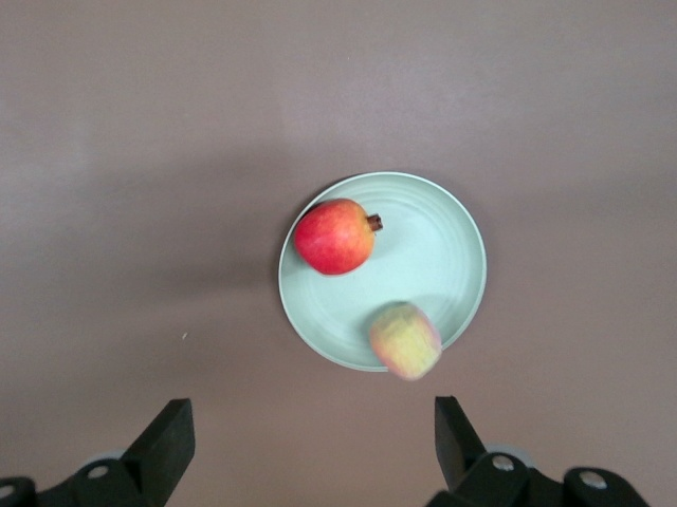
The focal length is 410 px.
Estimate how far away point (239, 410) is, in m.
0.51
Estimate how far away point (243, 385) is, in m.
0.50
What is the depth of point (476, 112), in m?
0.43
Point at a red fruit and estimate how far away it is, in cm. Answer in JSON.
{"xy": [334, 237], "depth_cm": 39.6}
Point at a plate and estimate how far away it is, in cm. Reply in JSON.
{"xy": [434, 254], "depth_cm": 46.0}
